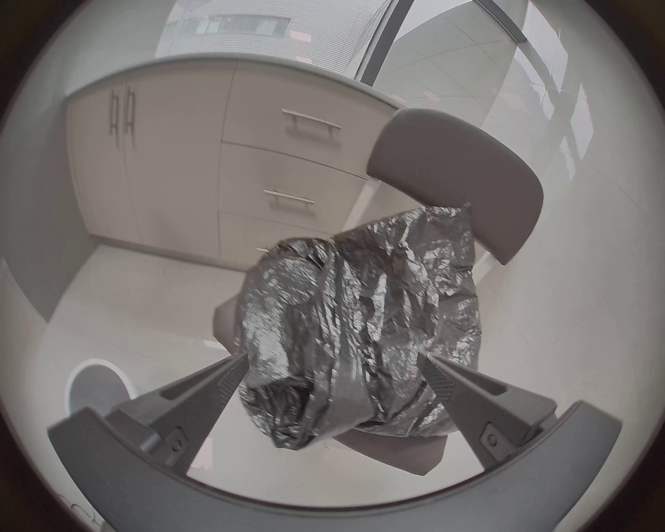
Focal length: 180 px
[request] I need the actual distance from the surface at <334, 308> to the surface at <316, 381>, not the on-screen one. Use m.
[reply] About 0.080 m.
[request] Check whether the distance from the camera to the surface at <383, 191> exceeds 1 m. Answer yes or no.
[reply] No.
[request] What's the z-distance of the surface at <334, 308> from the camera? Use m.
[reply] About 0.183 m.
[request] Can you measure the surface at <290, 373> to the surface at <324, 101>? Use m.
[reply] About 0.538 m.
